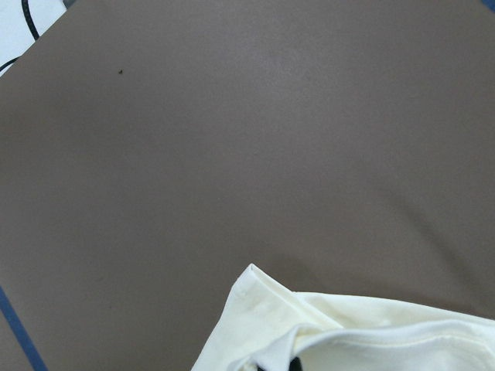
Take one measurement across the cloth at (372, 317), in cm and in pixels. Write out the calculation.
True size ≈ 15.2 cm
Edge pixels: (221, 317), (479, 317)
Apparent size = 479 − 221 = 258 px
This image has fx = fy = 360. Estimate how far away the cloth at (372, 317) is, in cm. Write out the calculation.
Distance = focal length × true size / apparent size = 360 × 15.2 / 258 = 21.2 cm
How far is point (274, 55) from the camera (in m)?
0.252
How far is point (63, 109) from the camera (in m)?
0.288
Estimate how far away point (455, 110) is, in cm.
22.1
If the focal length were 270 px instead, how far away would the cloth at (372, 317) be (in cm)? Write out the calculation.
Distance = focal length × true size / apparent size = 270 × 15.2 / 258 = 15.9 cm
